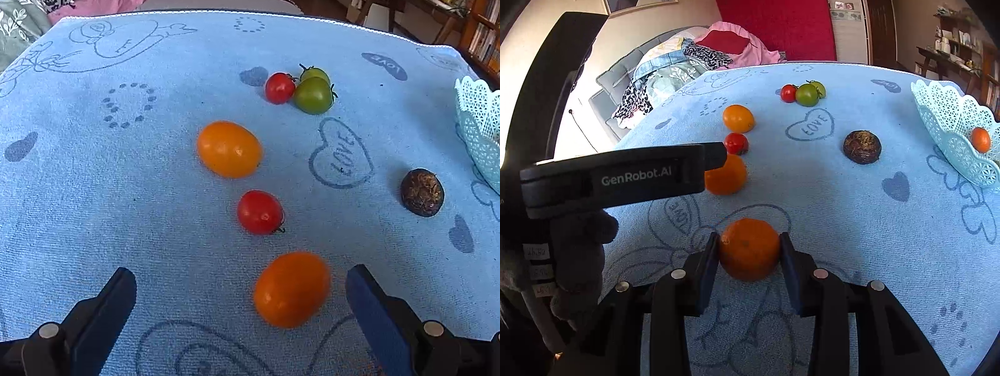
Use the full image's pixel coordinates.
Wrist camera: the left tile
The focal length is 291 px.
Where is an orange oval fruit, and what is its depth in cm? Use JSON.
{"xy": [292, 289], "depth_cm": 12.6}
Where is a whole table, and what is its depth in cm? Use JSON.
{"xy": [55, 208], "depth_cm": 16.5}
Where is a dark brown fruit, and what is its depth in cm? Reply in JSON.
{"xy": [422, 192], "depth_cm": 18.7}
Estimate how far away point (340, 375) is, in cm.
12.7
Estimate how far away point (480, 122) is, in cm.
27.6
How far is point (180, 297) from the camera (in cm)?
14.5
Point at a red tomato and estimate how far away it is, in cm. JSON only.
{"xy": [280, 88], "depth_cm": 24.4}
